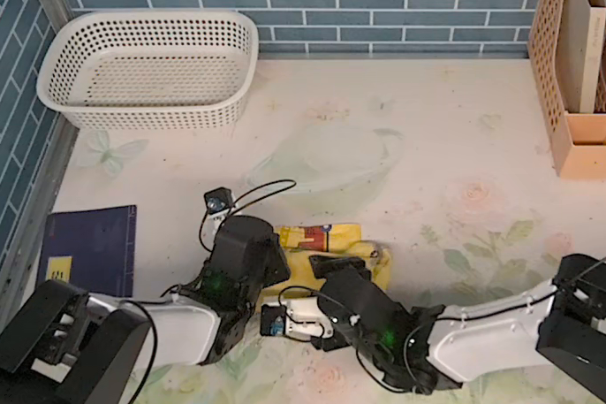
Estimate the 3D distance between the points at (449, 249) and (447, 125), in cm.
24.7
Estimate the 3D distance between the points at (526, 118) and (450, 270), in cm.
33.0
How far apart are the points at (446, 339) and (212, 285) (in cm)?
27.1
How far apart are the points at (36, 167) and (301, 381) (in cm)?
61.0
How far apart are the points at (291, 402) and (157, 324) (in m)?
0.35
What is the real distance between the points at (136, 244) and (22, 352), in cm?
52.3
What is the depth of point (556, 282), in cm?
55.8
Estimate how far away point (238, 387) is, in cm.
85.0
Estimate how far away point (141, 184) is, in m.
1.06
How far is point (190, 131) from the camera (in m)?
1.10
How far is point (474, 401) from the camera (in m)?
0.84
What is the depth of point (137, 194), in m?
1.05
